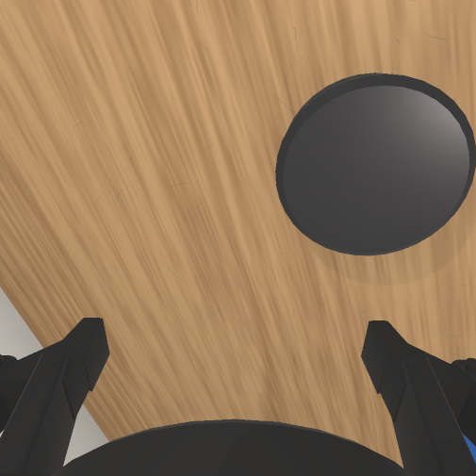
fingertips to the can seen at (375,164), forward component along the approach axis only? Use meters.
0.052 m

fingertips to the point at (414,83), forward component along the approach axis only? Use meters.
0.051 m

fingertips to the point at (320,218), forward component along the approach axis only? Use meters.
0.058 m

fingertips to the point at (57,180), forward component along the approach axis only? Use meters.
0.132 m

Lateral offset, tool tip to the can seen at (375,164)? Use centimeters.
Right: 6.1 cm

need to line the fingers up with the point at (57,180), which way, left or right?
Left

